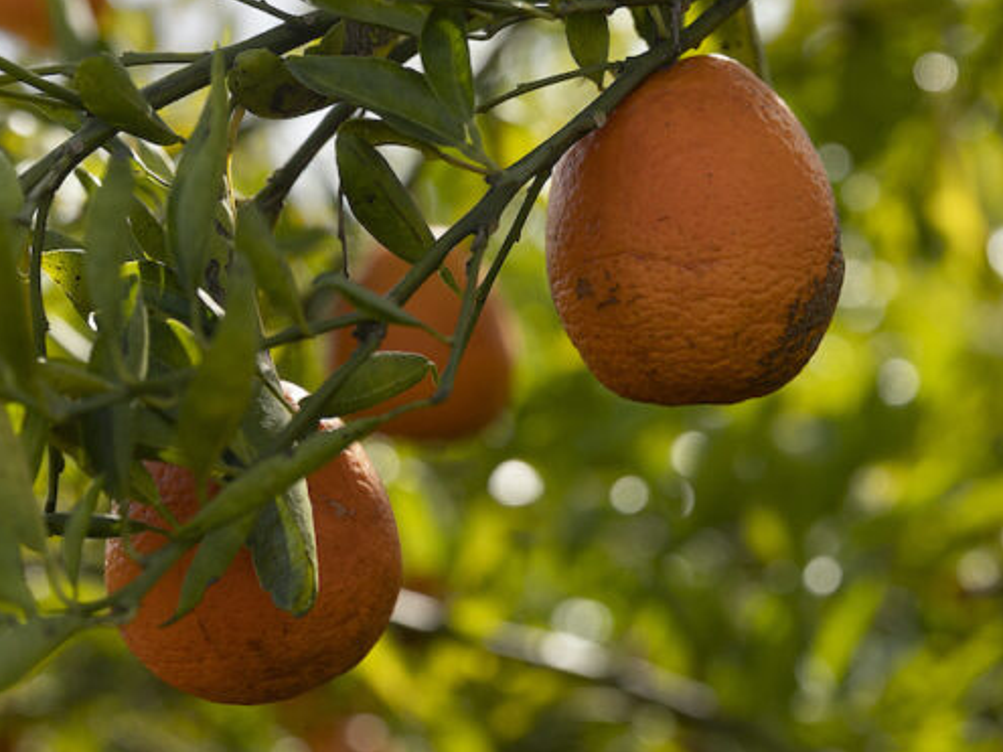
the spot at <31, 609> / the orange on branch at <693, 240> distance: 16.3 centimetres
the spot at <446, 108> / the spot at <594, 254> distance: 4.9 centimetres
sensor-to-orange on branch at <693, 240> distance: 62.7 centimetres
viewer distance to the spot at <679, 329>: 63.2 centimetres
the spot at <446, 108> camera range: 61.9 centimetres
